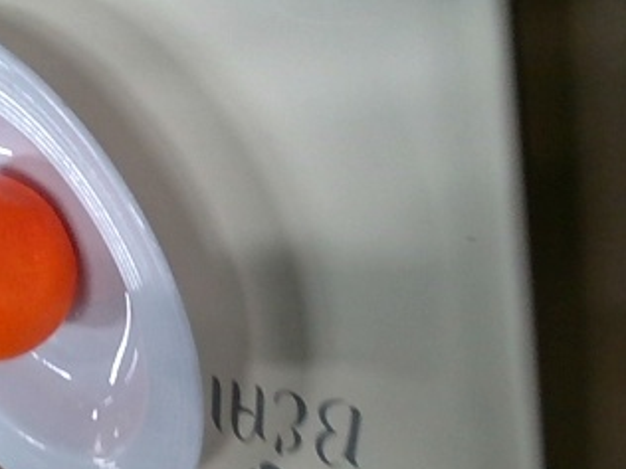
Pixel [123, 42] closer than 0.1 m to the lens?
No.

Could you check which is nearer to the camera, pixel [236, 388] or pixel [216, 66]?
Pixel [216, 66].

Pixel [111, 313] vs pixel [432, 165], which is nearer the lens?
Pixel [432, 165].

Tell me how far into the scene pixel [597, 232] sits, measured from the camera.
0.191 m.

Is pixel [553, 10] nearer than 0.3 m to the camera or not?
Yes.

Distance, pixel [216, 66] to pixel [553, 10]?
0.095 m.

